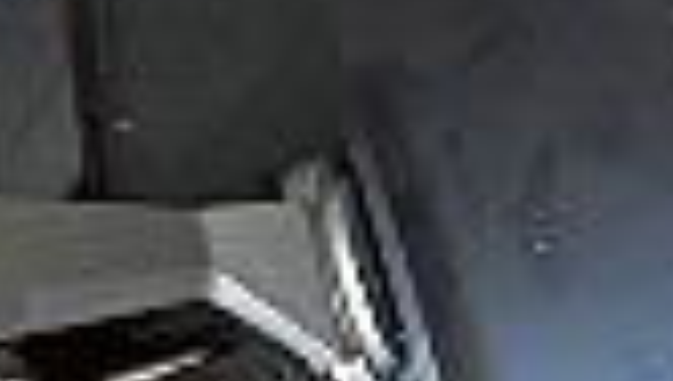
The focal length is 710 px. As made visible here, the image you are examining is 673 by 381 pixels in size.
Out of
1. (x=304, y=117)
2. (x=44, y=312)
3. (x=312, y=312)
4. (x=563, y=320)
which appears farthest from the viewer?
(x=304, y=117)

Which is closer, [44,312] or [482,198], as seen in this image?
[44,312]

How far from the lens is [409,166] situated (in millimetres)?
416

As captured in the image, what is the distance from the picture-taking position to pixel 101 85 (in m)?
0.516

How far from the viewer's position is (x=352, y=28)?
440mm

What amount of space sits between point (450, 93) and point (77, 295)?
0.936 ft

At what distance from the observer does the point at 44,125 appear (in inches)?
19.42

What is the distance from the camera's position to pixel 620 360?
1.222 feet

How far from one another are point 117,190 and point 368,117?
19.1cm

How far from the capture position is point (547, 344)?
1.252 feet

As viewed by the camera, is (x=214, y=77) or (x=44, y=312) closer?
(x=44, y=312)

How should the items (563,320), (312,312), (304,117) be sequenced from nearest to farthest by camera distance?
(312,312) < (563,320) < (304,117)

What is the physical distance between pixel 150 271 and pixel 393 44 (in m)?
0.262

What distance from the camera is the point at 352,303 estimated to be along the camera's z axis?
1.076 feet

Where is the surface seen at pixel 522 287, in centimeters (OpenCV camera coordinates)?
(9.5, 5.1, 38.9)

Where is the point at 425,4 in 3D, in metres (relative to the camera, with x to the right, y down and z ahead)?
(0.051, -0.110, 0.430)

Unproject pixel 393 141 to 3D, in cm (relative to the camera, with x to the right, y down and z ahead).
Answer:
(3.1, -2.8, 42.1)

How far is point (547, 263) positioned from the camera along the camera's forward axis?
15.30 inches

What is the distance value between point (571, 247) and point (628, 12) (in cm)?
12.8

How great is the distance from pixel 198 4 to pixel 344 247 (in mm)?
269

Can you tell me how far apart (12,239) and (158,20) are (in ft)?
1.308

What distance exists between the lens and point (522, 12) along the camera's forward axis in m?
0.414

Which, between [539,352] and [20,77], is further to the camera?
[20,77]
